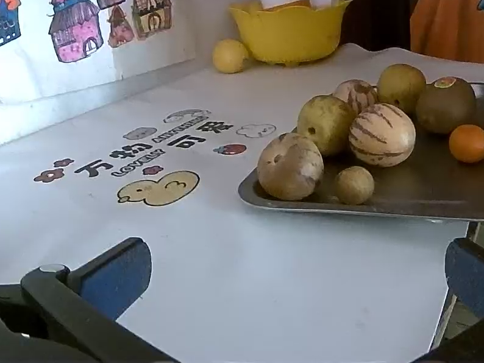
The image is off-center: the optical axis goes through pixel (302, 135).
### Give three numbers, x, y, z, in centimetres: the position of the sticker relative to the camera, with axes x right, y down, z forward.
(13.6, -4.6, 40.6)

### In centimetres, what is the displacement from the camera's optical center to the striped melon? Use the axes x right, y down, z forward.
(6.5, 0.1, 34.7)

